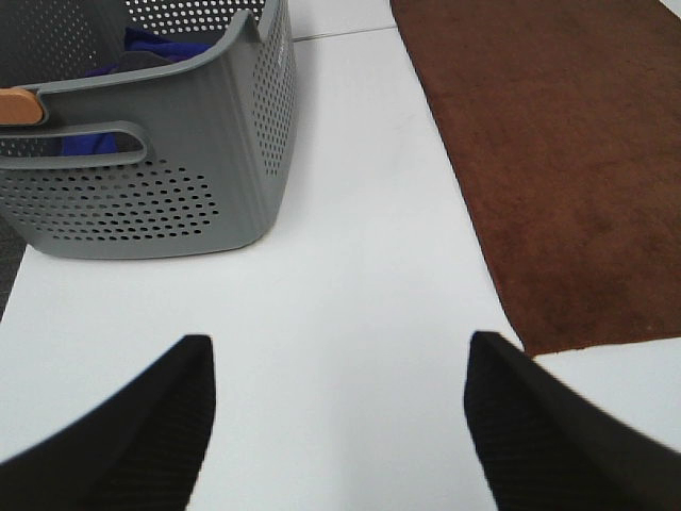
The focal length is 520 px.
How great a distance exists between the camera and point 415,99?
59.1 centimetres

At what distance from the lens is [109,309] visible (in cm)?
44.0

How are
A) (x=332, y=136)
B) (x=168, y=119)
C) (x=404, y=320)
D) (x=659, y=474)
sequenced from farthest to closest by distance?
1. (x=332, y=136)
2. (x=404, y=320)
3. (x=168, y=119)
4. (x=659, y=474)

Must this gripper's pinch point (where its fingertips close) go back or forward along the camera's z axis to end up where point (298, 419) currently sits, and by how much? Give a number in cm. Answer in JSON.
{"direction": "forward", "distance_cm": 24.4}

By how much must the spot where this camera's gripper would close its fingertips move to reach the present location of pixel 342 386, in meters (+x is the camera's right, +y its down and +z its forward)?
(0.003, 0.079, 0.257)

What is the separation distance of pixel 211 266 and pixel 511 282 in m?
0.253

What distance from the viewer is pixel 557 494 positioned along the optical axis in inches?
3.07

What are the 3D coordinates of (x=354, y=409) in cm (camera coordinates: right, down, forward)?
(1.1, 12.3, 36.6)

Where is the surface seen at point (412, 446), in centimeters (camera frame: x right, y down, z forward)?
(4.8, 14.0, 34.6)

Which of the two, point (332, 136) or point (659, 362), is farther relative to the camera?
point (332, 136)

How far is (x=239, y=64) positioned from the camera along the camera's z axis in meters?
0.360

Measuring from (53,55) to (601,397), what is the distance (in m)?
0.582

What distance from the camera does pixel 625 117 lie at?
0.537 meters

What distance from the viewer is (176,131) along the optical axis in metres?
0.357

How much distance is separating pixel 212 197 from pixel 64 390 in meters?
0.180

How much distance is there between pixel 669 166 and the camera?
0.488 m

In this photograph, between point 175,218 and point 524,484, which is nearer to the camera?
point 524,484

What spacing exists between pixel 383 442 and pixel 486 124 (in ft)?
1.136

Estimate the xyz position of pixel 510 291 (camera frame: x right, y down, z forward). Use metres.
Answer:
(0.135, 0.046, 0.416)

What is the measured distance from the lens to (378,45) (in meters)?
0.673

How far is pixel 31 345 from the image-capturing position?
424 mm

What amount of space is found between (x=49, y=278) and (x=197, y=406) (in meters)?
0.428

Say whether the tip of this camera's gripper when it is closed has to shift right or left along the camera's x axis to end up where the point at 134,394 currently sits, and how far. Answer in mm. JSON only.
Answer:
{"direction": "left", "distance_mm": 34}

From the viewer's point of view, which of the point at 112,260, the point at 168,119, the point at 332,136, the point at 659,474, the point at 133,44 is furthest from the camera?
the point at 133,44

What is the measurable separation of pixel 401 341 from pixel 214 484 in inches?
6.32

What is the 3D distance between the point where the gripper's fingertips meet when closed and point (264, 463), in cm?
26.2

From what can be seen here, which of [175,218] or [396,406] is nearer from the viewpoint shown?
[396,406]
